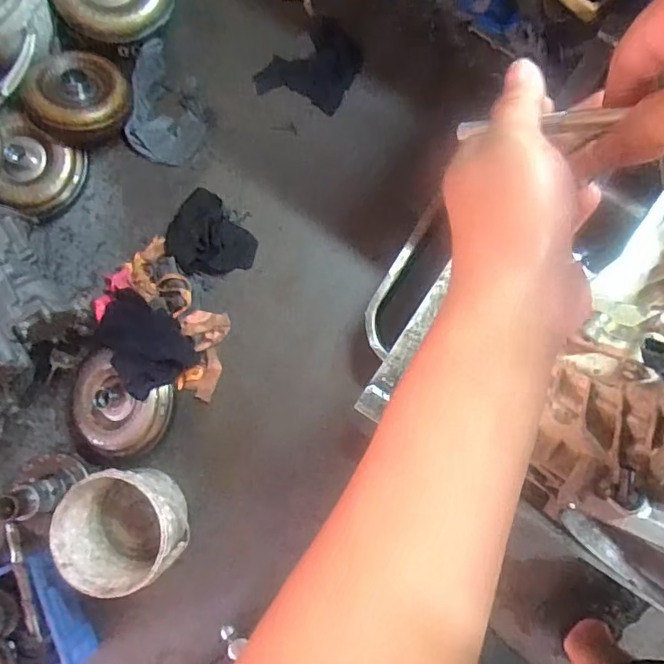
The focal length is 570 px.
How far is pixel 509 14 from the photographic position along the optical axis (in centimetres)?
123.3

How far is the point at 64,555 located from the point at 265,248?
752 mm

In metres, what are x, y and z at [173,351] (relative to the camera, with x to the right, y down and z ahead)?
(-0.336, 0.041, 1.198)

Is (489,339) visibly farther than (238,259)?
No

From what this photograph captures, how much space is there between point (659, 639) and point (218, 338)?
3.571 ft

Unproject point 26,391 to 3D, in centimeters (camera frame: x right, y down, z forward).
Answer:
(-65.5, 12.8, 121.1)

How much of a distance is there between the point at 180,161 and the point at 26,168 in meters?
0.323

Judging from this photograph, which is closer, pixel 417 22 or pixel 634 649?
pixel 634 649

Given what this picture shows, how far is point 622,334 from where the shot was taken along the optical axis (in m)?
0.507

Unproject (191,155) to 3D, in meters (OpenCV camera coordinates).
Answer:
(-0.321, -0.403, 1.290)

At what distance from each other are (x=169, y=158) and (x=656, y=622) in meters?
1.421

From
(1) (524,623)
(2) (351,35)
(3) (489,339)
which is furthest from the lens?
(2) (351,35)

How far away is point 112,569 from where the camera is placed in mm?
1186

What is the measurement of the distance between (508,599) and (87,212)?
122.5cm

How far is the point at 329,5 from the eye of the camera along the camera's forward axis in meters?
1.247

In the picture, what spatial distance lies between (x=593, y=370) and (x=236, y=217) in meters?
0.928

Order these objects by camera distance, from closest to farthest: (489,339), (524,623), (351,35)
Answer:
(489,339)
(524,623)
(351,35)

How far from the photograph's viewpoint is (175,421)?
121.6 cm

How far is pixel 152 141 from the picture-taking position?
1.283 metres

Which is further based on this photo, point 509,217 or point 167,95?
point 167,95

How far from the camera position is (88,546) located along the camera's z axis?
47.11 inches

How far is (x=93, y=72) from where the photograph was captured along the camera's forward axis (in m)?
1.212

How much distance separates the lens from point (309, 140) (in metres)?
1.277
